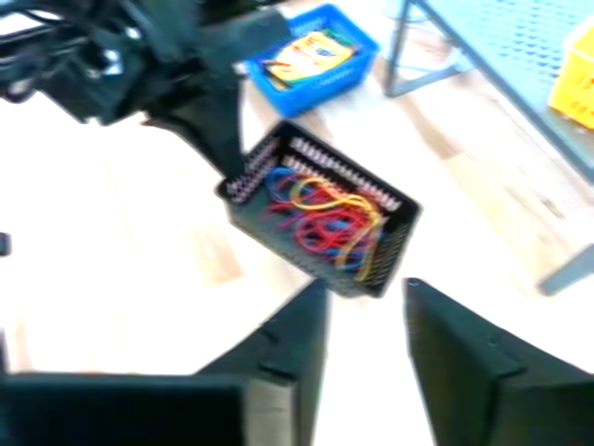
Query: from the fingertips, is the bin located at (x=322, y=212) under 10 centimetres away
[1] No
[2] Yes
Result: [1]
